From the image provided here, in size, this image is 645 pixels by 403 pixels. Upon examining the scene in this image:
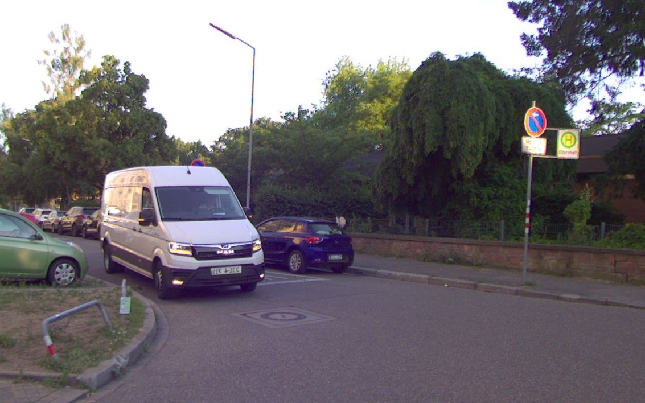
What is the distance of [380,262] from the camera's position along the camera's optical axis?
1628 centimetres

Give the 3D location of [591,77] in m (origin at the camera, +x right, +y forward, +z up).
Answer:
(9.67, 22.64, 4.32)

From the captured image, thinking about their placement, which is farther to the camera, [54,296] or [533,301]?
[533,301]

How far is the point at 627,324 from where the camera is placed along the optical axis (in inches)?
335

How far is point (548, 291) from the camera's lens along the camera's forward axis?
1170 centimetres

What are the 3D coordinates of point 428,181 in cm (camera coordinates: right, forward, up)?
(340, 1932, 62)

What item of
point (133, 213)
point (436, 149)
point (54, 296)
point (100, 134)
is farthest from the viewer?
point (100, 134)

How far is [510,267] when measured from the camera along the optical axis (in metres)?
15.4

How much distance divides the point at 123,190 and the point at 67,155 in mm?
31270

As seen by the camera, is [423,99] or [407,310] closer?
[407,310]

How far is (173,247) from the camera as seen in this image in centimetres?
981

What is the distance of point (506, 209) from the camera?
17903 mm

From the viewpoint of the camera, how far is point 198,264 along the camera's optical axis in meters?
9.66

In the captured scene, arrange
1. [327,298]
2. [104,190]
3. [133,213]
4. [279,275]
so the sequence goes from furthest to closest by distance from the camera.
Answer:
[104,190], [279,275], [133,213], [327,298]

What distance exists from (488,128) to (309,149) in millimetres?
11555

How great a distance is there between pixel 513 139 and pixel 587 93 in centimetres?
1015

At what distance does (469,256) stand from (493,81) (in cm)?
508

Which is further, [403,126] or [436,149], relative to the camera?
[436,149]

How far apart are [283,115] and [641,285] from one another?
15.5 meters

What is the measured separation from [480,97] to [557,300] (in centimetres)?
647

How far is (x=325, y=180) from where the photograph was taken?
27800mm

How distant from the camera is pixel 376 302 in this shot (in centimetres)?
967

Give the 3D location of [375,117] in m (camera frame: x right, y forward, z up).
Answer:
(4.89, 56.15, 7.78)
